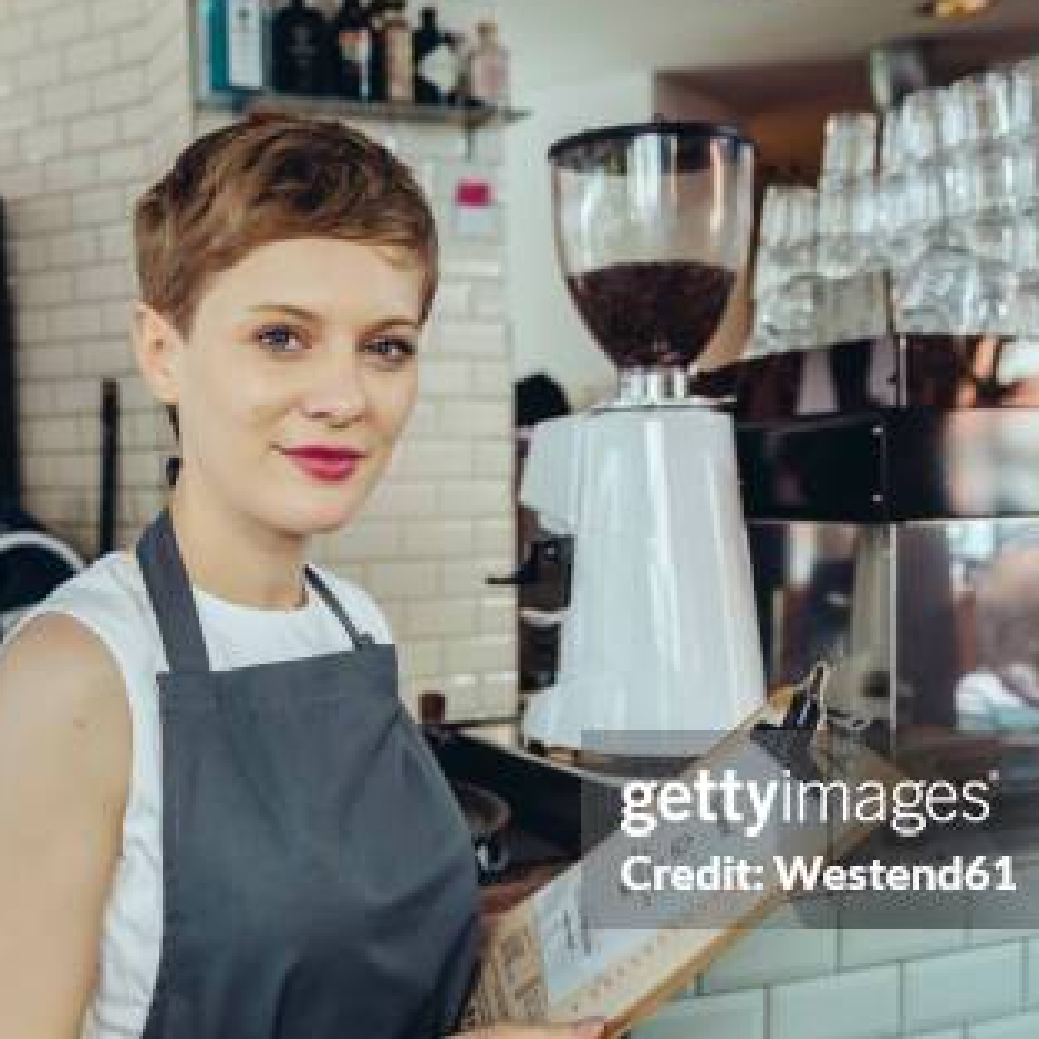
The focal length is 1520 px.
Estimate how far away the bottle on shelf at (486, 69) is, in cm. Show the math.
Edge pixels: (487, 18), (487, 108)
True size ~ 21.6 cm
Size in the image = 108 - 18 = 90 px
Distance from the camera = focal length * true size / size in the image = 1520 * 21.6 / 90 = 364.8 cm
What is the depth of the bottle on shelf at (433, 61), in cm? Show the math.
Edge pixels: (434, 6), (438, 104)
True size ~ 23.5 cm
Size in the image = sqrt((438 - 434)**2 + (104 - 6)**2) = 98 px
Distance from the camera = focal length * true size / size in the image = 1520 * 23.5 / 98 = 364.5 cm
